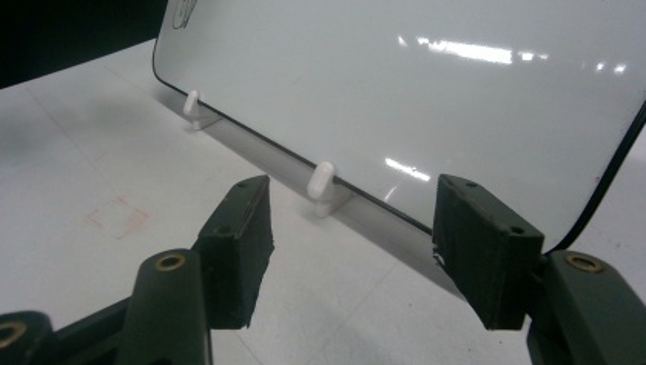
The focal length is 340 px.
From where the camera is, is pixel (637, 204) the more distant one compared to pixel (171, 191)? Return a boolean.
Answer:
False
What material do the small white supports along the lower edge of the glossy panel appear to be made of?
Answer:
White plastic
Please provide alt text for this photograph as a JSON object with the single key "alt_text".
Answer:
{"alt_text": "A glossy white board with a dark edge rests on small white supports above a pale surface, with dark gripper fingers in the foreground."}
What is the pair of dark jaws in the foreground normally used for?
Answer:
Grasping and holding objects
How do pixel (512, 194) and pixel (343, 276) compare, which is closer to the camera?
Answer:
pixel (512, 194)
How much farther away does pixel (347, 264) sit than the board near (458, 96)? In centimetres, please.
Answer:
2.7
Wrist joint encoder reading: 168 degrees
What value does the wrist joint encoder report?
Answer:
168 degrees
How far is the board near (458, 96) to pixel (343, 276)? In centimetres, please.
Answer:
11.0
